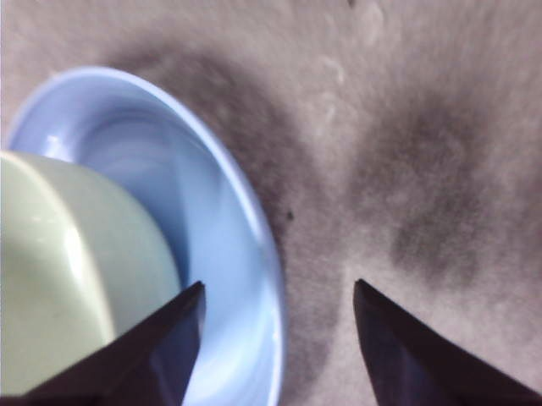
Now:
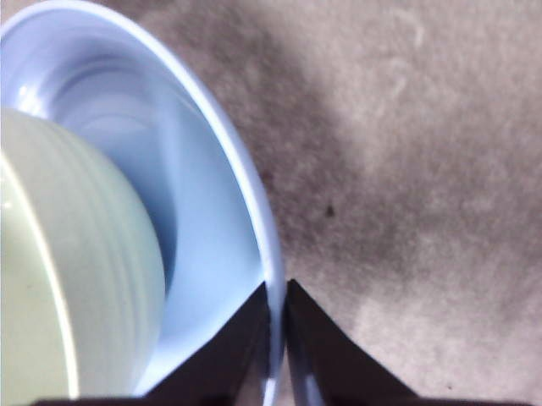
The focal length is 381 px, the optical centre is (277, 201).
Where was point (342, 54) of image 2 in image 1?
[288, 92]
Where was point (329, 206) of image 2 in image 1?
[289, 212]
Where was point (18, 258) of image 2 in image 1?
[33, 282]
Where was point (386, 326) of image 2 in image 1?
[342, 307]
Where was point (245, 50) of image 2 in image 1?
[216, 94]
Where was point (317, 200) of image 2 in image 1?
[279, 207]
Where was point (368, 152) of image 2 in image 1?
[314, 165]
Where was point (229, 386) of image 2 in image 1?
on the gripper
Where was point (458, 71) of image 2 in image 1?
[370, 99]
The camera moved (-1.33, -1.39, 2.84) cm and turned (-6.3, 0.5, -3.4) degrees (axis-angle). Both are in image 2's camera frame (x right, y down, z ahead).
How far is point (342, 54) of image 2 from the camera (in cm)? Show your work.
Same point in image 1: (288, 92)
Lens distortion: small
Without the rotation = (288, 92) rotated by (6.3, -0.5, 3.4) degrees = (293, 46)
Shift in x = 293 - 342 = -49 px
Pixels from centre = 293 - 277 = 16 px
Depth = (focal length * move right - pixels from centre * move ahead) / shift = (381 * (-1.33) - 16 * 2.84) / (-49) = (-506.73 - 45.44) / (-49) = -552.17 / (-49) = 11.3 cm
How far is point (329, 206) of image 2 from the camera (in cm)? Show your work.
Same point in image 1: (289, 212)
Lens distortion: small
Without the rotation = (289, 212) rotated by (6.3, -0.5, 3.4) degrees = (286, 171)
Shift in x = 286 - 329 = -43 px
Pixels from centre = 286 - 277 = 9 px
Depth = (focal length * move right - pixels from centre * move ahead) / shift = (381 * (-1.33) - 9 * 2.84) / (-43) = (-506.73 - 25.56) / (-43) = -532.29 / (-43) = 12.4 cm
